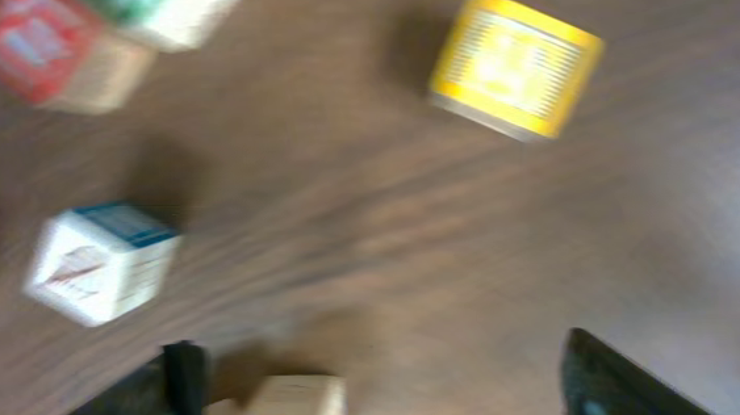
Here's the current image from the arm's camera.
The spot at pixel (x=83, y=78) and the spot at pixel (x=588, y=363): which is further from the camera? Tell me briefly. The spot at pixel (x=83, y=78) is further away.
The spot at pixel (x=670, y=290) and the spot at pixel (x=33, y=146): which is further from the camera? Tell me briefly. The spot at pixel (x=33, y=146) is further away.
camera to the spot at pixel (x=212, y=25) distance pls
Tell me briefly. Around 16 cm.
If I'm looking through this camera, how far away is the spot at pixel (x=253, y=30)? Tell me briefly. About 16 cm.
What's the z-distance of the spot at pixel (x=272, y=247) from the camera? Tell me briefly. That's 17 cm.
